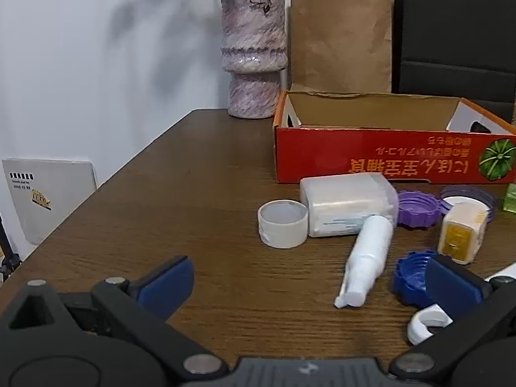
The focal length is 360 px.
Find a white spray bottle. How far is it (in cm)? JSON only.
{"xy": [366, 253], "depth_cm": 26.6}
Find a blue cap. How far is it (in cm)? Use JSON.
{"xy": [410, 277], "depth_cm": 24.8}
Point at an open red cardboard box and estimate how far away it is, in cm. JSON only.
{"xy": [398, 156], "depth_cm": 41.9}
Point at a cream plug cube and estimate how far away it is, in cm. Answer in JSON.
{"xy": [461, 236], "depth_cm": 28.0}
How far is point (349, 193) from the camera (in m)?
0.328
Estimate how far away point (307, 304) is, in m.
0.249
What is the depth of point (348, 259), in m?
0.272
